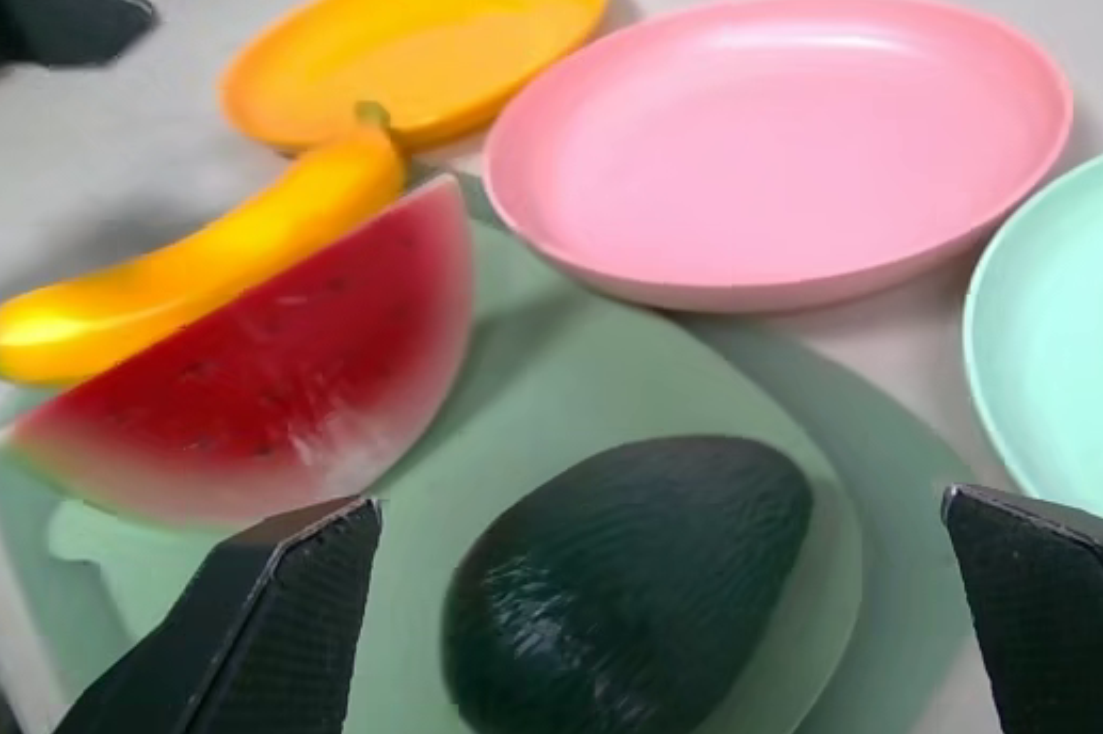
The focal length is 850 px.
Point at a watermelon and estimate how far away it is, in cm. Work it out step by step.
Location: (280, 402)
Opposite edges: (100, 505), (470, 293)
Size in the image = sqrt((470 - 100)**2 + (505 - 293)**2) = 426 px
Physical size ~ 11.7 cm
Depth = focal length * physical size / size in the image = 850 * 11.7 / 426 = 23.3 cm
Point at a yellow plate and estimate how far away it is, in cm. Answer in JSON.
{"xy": [436, 37], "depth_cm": 45.6}
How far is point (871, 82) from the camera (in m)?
0.33
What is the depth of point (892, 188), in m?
0.28
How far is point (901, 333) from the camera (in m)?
0.24
